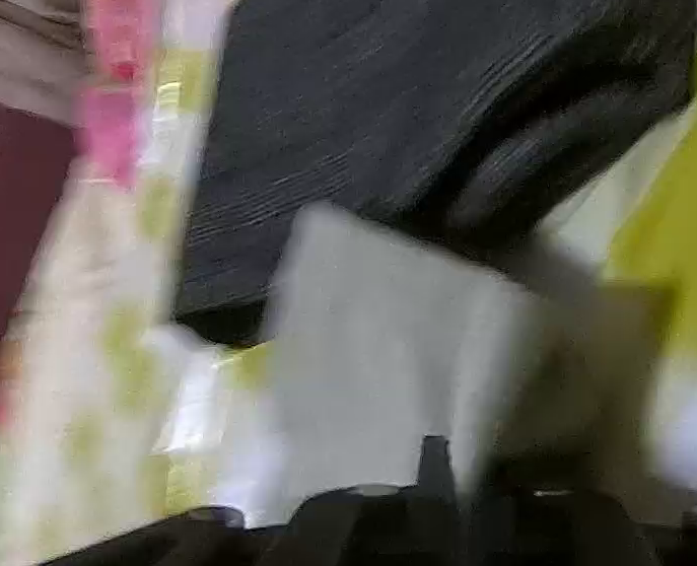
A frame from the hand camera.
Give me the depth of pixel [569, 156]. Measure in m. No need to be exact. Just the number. 0.17
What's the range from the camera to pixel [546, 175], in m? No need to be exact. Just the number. 0.18
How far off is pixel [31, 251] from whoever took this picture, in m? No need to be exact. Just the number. 2.08
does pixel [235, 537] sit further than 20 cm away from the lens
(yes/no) no
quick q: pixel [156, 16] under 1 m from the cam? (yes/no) yes
